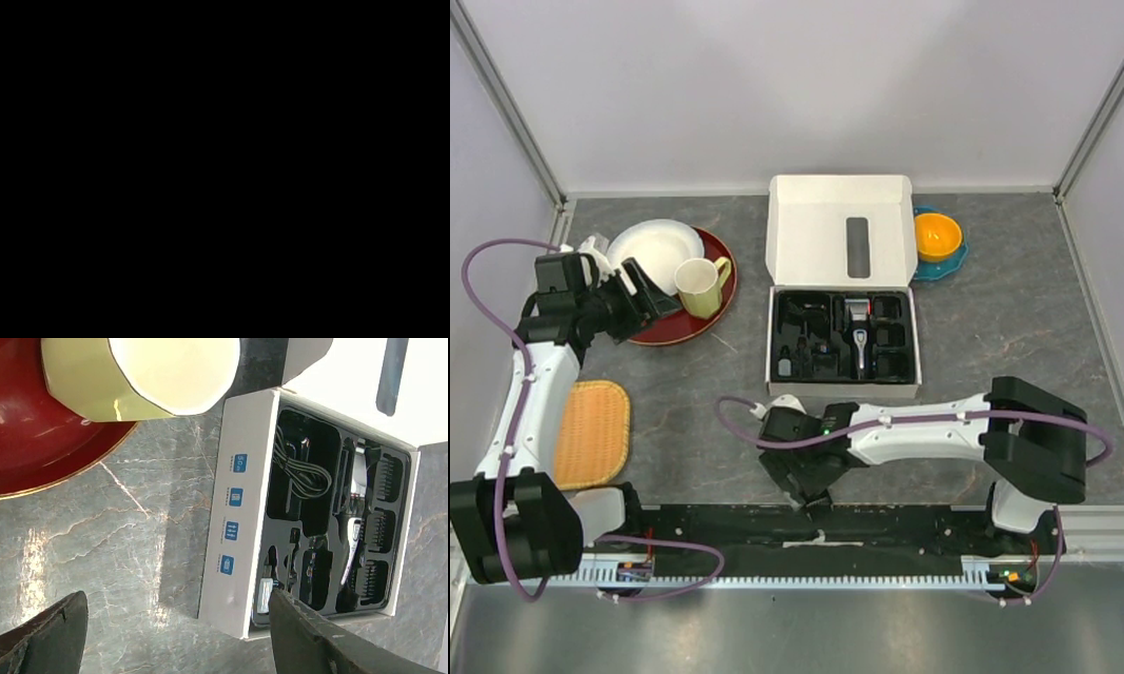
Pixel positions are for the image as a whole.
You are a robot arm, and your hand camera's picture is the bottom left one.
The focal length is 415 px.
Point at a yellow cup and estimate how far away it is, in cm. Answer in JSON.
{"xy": [146, 349], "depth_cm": 18.8}
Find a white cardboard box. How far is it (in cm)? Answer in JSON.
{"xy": [238, 529], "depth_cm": 35.1}
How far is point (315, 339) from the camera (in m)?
0.292
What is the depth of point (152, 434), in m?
0.333
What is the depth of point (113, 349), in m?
0.178
